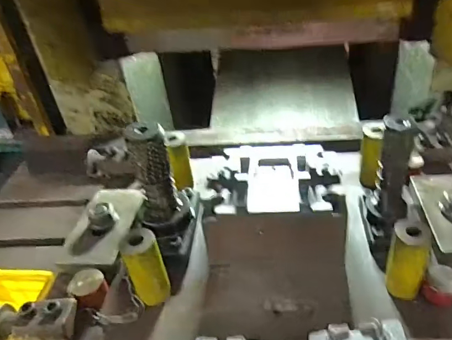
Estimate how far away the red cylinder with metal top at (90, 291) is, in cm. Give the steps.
Edge pixels: (66, 289), (108, 289)
True span ≈ 5.2 cm
Span in pixels = 108 - 66 = 42 px
Focal length ≈ 420 px
Distance from the camera = focal length * true span / span in pixels = 420 * 5.2 / 42 = 52.0 cm
